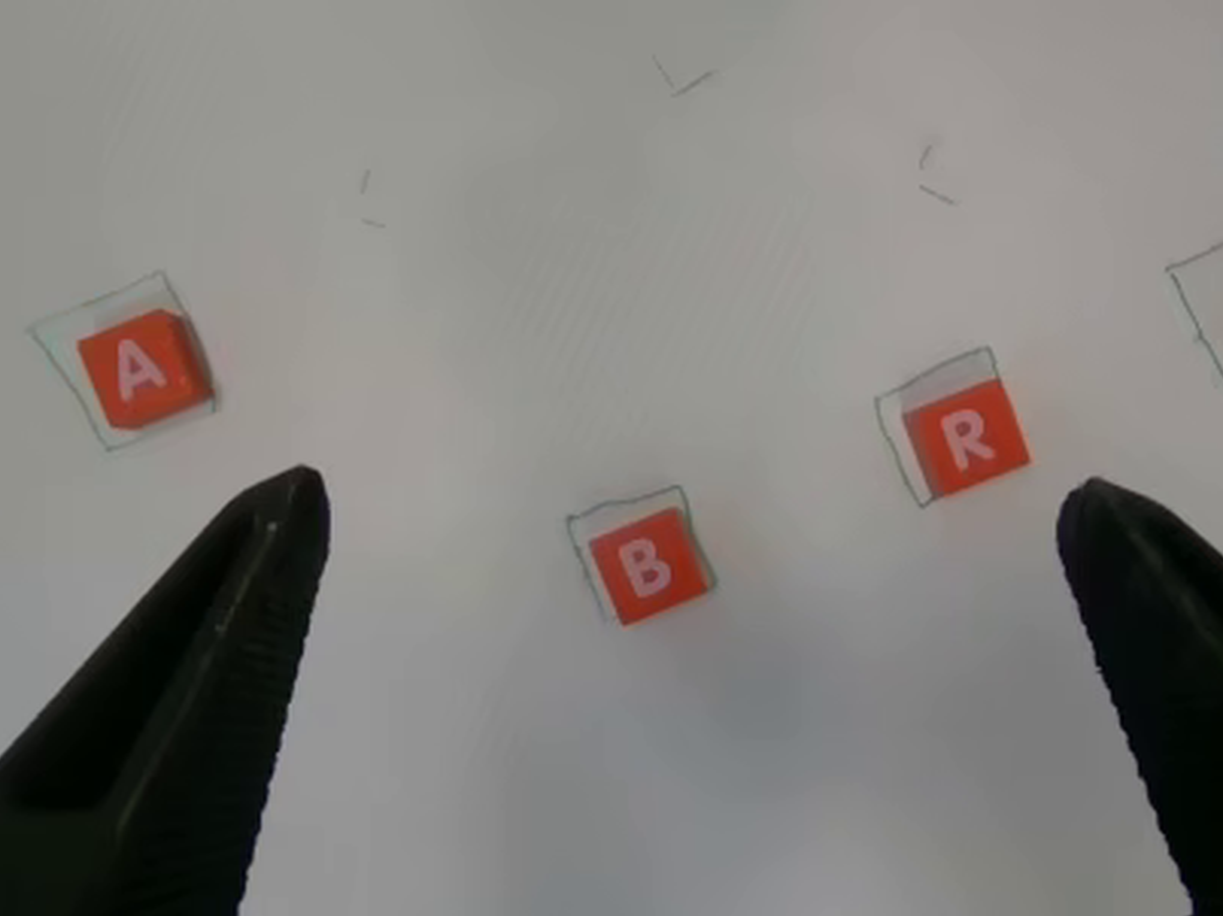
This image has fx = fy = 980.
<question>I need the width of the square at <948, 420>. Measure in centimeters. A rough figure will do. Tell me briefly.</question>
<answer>The breadth of the square at <948, 420> is about 4 cm.</answer>
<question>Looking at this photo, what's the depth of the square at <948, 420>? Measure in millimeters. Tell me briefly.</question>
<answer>The depth of the square at <948, 420> is 309 mm.</answer>
